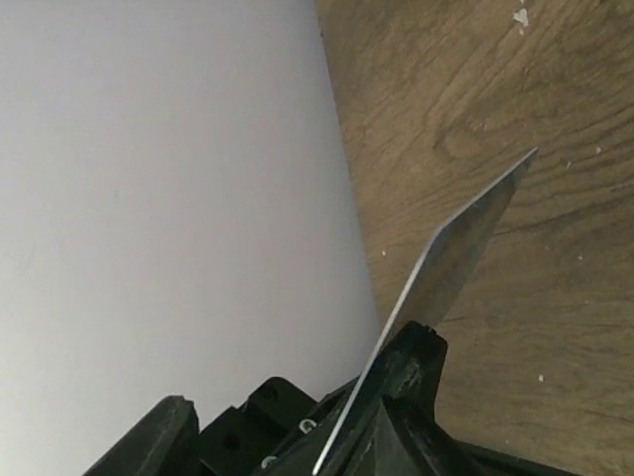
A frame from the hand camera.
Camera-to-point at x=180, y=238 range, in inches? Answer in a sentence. Looking through the camera, the point at x=180, y=238 is about 27.7 inches away.
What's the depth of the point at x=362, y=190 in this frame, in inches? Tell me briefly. The point at x=362, y=190 is at a depth of 27.2 inches.
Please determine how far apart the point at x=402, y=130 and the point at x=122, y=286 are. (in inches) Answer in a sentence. The point at x=122, y=286 lies at a distance from the point at x=402, y=130 of about 15.2 inches.
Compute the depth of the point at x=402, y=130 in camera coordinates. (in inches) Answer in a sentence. Relative to the camera, the point at x=402, y=130 sits at a depth of 22.7 inches.
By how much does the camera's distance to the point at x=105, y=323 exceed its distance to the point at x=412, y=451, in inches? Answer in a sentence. The difference in camera distance, the point at x=105, y=323 minus the point at x=412, y=451, is 22.9 inches.
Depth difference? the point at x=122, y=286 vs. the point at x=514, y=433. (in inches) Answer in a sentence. Taking the point at x=514, y=433 as the reference, the point at x=122, y=286 is farther away by 7.9 inches.
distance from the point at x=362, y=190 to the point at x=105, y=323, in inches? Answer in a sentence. A string stretched from the point at x=362, y=190 to the point at x=105, y=323 would measure 14.1 inches.
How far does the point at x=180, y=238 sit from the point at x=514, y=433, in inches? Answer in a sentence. The Euclidean distance from the point at x=514, y=433 to the point at x=180, y=238 measures 17.6 inches.
